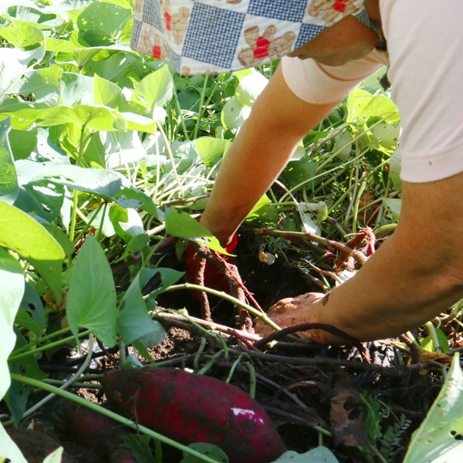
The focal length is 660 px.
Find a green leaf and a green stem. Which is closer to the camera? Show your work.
Green leaf: at (69, 116), depth ≈ 83.3 cm
Green stem: at (228, 299), depth ≈ 93.1 cm
Compare the depths: 83.3 < 93.1
Answer: green leaf
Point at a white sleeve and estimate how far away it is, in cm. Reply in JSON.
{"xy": [329, 76], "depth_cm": 97.1}
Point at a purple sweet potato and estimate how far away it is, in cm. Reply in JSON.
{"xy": [195, 411], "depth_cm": 67.4}
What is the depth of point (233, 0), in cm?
68.6
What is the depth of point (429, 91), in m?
0.67
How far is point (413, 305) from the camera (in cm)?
81.8
